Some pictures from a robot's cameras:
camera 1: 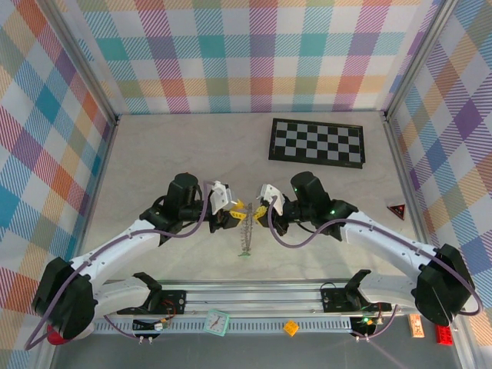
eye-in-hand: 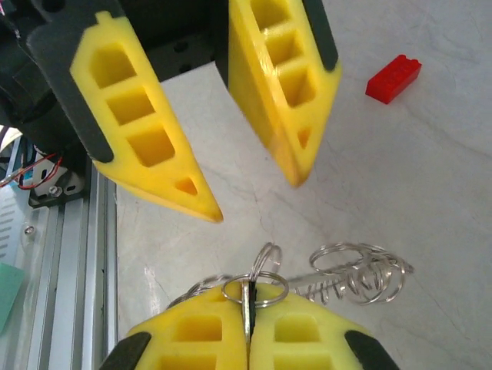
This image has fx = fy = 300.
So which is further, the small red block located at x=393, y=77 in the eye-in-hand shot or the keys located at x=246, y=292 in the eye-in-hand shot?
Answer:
The small red block.
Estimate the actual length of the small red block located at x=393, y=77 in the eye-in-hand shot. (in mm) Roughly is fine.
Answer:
66 millimetres.
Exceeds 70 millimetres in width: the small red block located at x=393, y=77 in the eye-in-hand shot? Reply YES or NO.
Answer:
NO.
